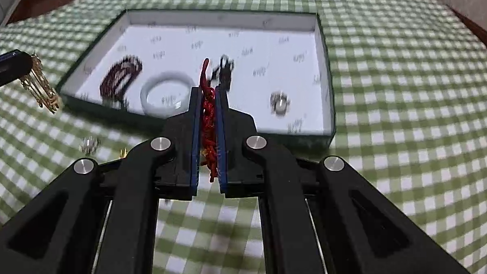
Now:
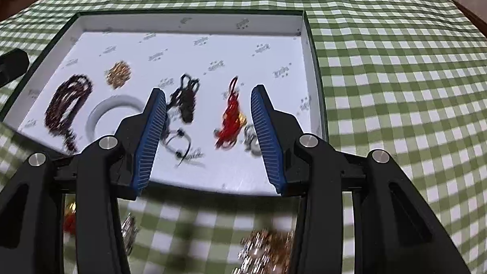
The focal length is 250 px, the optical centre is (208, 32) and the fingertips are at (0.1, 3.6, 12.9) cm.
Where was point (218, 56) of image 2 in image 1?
[248, 45]
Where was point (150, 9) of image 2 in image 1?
[189, 9]
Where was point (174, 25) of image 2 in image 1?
[211, 21]
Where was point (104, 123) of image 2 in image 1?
[156, 94]
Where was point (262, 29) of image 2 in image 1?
[283, 26]
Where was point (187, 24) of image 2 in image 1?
[222, 21]
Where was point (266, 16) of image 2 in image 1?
[287, 16]
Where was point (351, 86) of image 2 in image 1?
[357, 85]
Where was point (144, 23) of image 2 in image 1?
[185, 19]
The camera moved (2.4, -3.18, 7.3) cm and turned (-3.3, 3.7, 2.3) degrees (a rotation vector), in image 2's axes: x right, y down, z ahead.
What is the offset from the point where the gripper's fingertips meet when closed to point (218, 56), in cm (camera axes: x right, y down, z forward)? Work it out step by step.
Same point in image 1: (248, 45)
Lens distortion: small
Corrected for the turn = (248, 45) rotated by (3.3, -3.7, -2.3) degrees = (232, 29)
Shift in y = 29 - 56 = -27 px
Pixels from centre = 29 - 32 = -3 px
Depth = (focal length * move down - pixels from centre * move ahead) / shift = (250 * (-3.18) - (-3) * 7.3) / (-27) = (-795 - (-21.9)) / (-27) = -773.1 / (-27) = 28.6 cm
Right of the camera = (x - centre x) * depth / focal length = (218 - 208) * 28.6 / 250 = 1.1 cm
Down from the camera = (y - centre y) * depth / focal length = (56 - 32) * 28.6 / 250 = 2.7 cm
From the fingertips = (right, down, depth) - fingertips = (1.1, 2.7, 28.6) - (0.1, 3.6, 12.9) = (1.0, -0.9, 15.7) cm
Would closing now pinch that exact spot? no
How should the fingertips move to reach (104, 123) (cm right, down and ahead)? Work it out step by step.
Same point in image 1: (156, 94)
Lens distortion: too large to triangulate
Estimated depth: about 23.2 cm
Right of the camera: about -10.8 cm
Down from the camera: about 9.5 cm
From the fingertips = (right, down, depth) - fingertips = (-10.8, 9.5, 23.2) - (0.1, 3.6, 12.9) = (-10.9, 5.9, 10.3) cm
Would closing now pinch that exact spot? no
